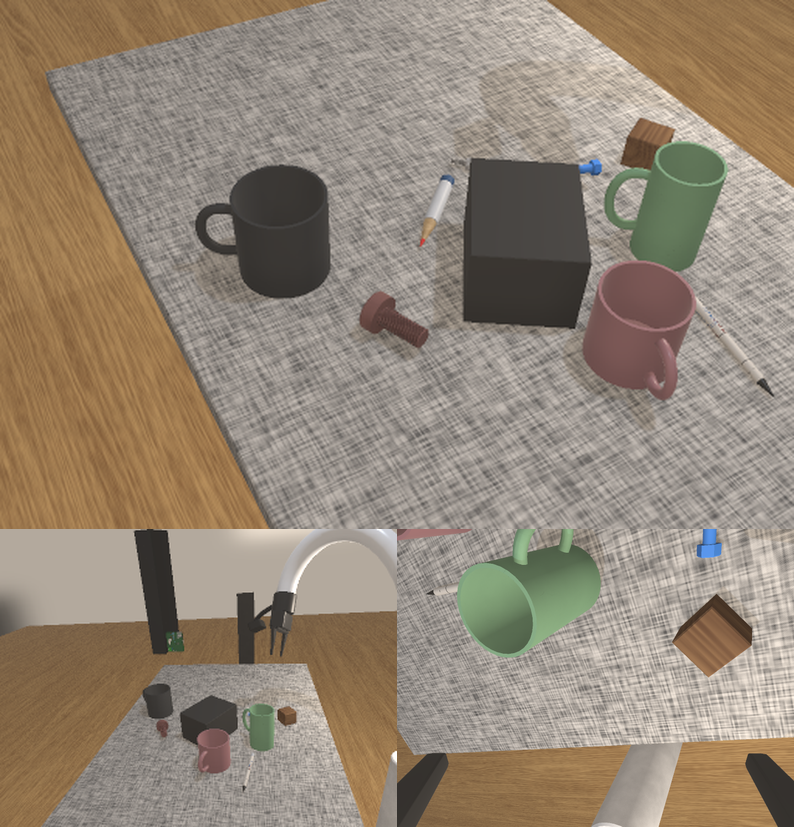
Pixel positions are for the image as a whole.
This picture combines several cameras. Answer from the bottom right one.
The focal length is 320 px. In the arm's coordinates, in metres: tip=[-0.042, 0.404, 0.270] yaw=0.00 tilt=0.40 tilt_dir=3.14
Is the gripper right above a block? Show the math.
Block: pixel (713, 636)
Spot straight below the gripper: (699, 586)
Gap right in the picture ≈ 0.019 m
Gap up in the picture ≈ -0.026 m
Picture right, in the arm's axes = (cos(yaw), sin(yaw)) = (cos(0.00), sin(0.00)) = (1.000, 0.000)
Picture up, in the arm's axes = (-sin(yaw), cos(yaw)) = (0.000, 1.000)
Move = gap right × picture right + gap up × picture up = 0.019 × (1.000, 0.000) + (-0.026) × (0.000, 1.000) = (0.019, -0.026) m
New position = tip + move = (-0.042, 0.404) + (0.019, -0.026) = (-0.023, 0.378) m
Distance to move = √(0.019² + (-0.026)²) = 0.032 m
Lined up (within 0.02 m)? 0.032 ≥ 0.02, so no
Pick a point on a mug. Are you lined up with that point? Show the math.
Mug: pixel (544, 585)
Spot straight below the gripper: (699, 586)
Gap right in the picture ≈ -0.095 m
Gap up in the picture ≈ 0.012 m
Picture right, in the arm's axes = (cos(yaw), sin(yaw)) = (cos(0.00), sin(0.00)) = (1.000, 0.000)
Picture up, in the arm's axes = (-sin(yaw), cos(yaw)) = (0.000, 1.000)
Move = gap right × picture right + gap up × picture up = -0.095 × (1.000, 0.000) + 0.012 × (0.000, 1.000) = (-0.095, 0.012) m
New position = tip + move = (-0.042, 0.404) + (-0.095, 0.012) = (-0.137, 0.416) m
Distance to move = √((-0.095)² + 0.012²) = 0.096 m
Lined up (within 0.02 m)? 0.096 ≥ 0.02, so no
